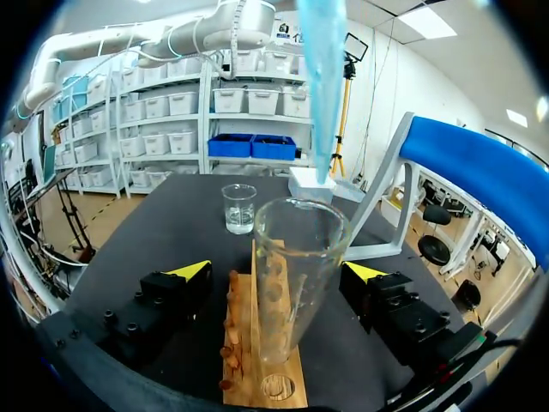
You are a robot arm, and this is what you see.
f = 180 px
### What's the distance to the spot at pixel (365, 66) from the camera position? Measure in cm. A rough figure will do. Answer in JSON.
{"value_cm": 174}

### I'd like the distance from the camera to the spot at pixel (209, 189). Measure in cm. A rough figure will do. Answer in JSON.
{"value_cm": 51}

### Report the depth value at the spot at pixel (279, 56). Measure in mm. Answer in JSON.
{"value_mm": 1284}

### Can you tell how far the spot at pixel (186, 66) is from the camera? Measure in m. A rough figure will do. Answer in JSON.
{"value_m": 1.23}

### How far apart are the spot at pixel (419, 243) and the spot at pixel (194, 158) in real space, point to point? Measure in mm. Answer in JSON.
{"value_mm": 2146}

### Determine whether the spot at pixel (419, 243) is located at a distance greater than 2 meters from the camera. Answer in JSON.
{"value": false}

